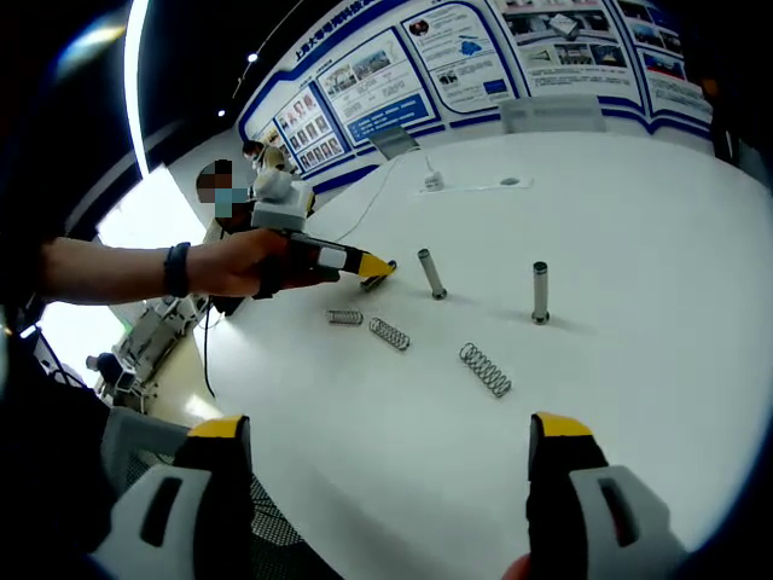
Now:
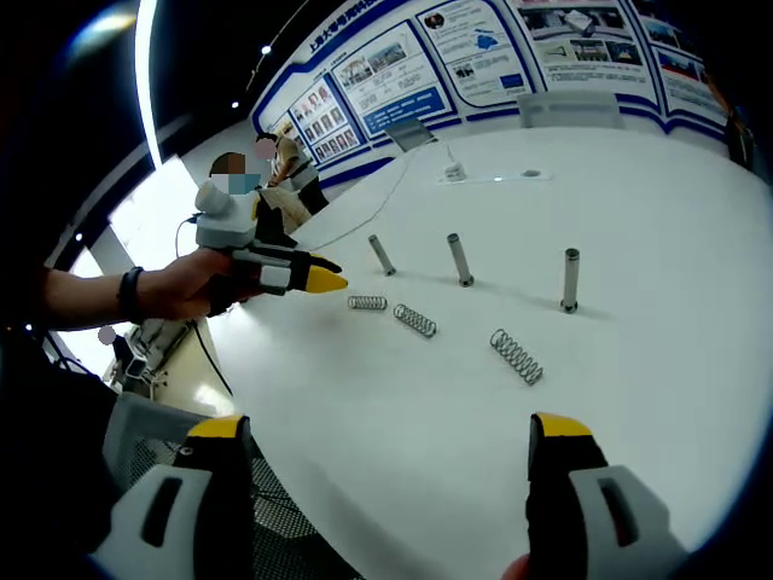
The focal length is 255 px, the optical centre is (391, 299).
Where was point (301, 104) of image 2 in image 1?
[286, 112]
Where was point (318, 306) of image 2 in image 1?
[299, 318]
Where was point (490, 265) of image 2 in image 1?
[464, 277]
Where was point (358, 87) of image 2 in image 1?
[342, 95]
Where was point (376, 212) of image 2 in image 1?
[356, 223]
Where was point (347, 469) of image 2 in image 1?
[326, 478]
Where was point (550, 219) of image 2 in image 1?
[525, 228]
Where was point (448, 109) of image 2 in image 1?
[432, 116]
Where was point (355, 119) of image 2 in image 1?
[340, 127]
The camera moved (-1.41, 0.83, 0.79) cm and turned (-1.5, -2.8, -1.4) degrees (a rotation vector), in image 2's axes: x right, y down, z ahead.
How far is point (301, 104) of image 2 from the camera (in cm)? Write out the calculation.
Same point in image 1: (286, 112)
Lens distortion: too large to triangulate
Depth ≈ 256.6 cm
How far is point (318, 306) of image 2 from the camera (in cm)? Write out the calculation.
Same point in image 1: (299, 318)
Lens distortion: small
With the camera's turn undone = (299, 318) rotated by (1.5, 2.8, 1.4) degrees = (313, 309)
Shift in x = 313 - 318 = -5 px, too small to triangulate
Depth ≈ 36.3 cm
